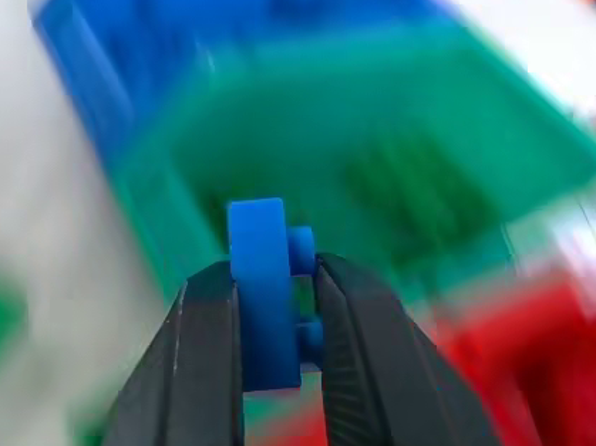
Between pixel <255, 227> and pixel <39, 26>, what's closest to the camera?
pixel <255, 227>
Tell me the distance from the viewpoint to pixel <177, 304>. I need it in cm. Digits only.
7.8
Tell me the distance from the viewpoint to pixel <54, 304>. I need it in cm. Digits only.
21.9
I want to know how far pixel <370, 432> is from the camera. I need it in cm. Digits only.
6.1
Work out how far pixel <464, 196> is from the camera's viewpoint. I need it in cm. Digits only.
25.9
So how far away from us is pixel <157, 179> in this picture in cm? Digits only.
19.7
